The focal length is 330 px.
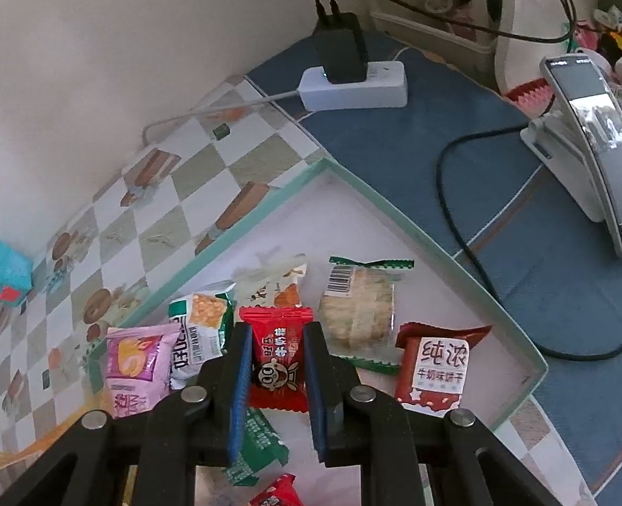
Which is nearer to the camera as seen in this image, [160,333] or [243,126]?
[160,333]

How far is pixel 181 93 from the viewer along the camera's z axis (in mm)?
402

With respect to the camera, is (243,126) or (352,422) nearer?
(352,422)

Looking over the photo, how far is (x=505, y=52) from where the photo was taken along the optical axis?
23.5cm

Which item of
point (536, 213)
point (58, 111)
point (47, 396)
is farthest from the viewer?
point (58, 111)

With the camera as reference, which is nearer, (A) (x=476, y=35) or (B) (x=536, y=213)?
(B) (x=536, y=213)

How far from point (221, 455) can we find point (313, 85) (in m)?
0.343

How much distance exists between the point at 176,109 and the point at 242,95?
11.0 centimetres

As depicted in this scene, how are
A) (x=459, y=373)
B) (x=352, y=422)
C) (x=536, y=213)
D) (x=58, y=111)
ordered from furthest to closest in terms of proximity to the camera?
1. (x=58, y=111)
2. (x=536, y=213)
3. (x=459, y=373)
4. (x=352, y=422)

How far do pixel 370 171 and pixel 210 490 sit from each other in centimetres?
29.1

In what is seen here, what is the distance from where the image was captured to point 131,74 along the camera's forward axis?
34.2 cm

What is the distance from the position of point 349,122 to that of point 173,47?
0.264 metres

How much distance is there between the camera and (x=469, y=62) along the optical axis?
333 mm

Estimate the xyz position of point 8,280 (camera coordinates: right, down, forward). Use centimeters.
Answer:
(-46.0, 4.7, 34.4)

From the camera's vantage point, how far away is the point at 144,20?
299 millimetres

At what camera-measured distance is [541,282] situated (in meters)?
0.193

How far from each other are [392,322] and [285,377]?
0.109 metres

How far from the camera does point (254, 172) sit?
0.321 metres

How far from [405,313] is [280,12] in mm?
438

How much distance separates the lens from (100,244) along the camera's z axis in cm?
36.1

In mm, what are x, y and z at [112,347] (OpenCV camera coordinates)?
(-141, 70, 199)

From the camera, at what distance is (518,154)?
24.1 centimetres

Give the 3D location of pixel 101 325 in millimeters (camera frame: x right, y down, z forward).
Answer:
(-225, 81, 299)
